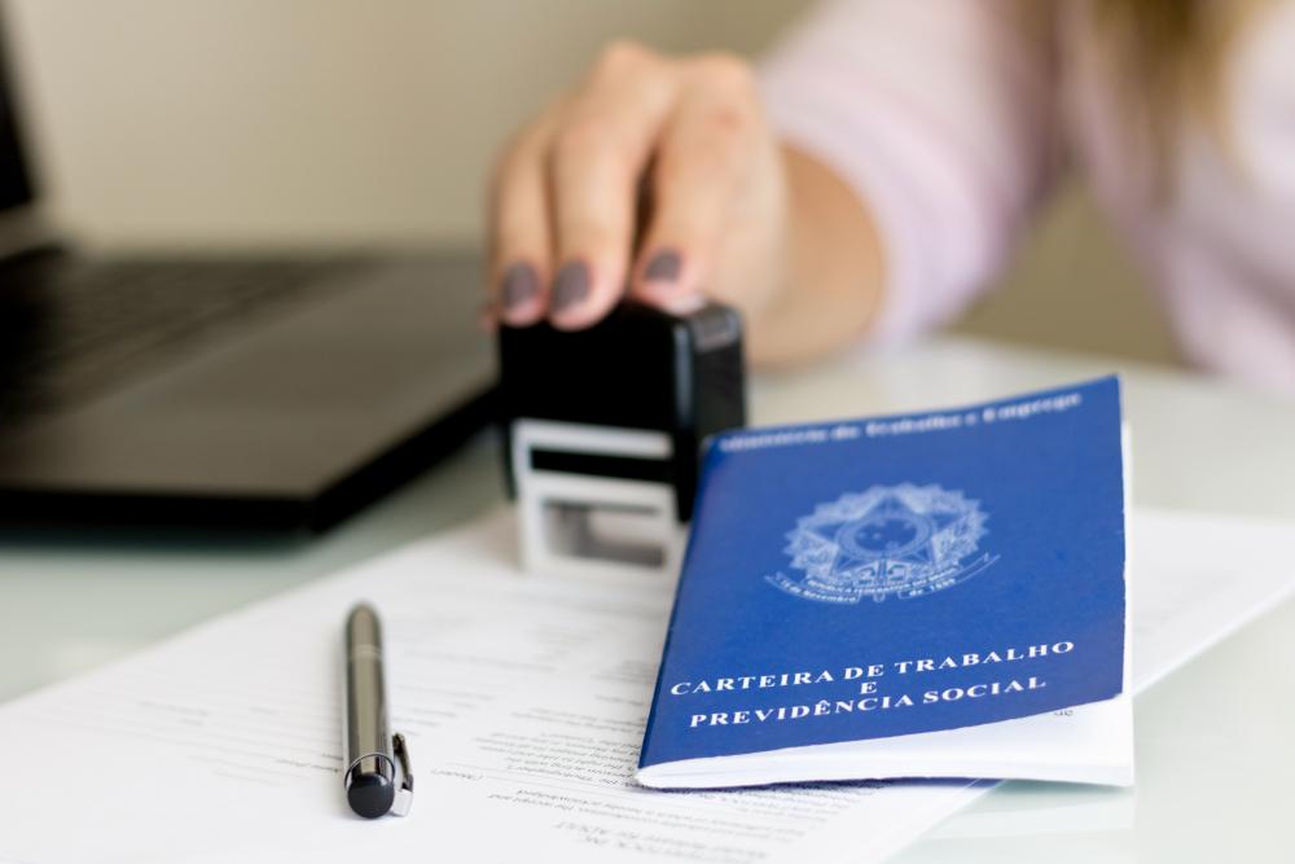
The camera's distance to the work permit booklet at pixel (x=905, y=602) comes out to 19.4 inches.
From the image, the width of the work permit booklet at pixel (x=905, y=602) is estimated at 4.2 inches.
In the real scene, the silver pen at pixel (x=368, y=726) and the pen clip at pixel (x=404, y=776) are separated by 0.8 inches, point to point.
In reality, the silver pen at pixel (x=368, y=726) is 0.5 inches wide.
